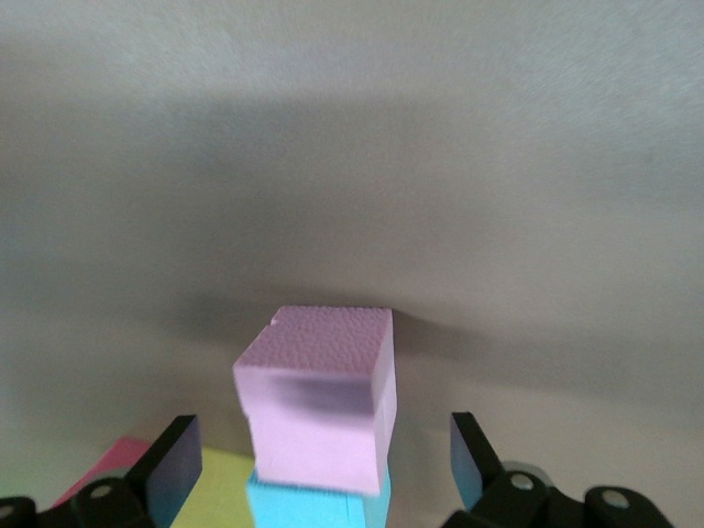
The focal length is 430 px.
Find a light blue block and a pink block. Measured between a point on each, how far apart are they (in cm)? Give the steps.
Light blue block: at (279, 506), depth ≈ 20.0 cm
Pink block: at (316, 378), depth ≈ 16.9 cm
Offset across the image ≈ 7.2 cm
Depth offset = 20.0 − 16.9 = 3.1 cm
Straight-line distance = √(offset across the image² + depth offset²) = √(7.2² + 3.1²) = 7.8 cm
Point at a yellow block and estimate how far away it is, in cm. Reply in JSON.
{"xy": [216, 503], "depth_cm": 24.5}
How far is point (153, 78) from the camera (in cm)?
19.9
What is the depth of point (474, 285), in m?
0.202
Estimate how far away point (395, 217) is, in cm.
19.9
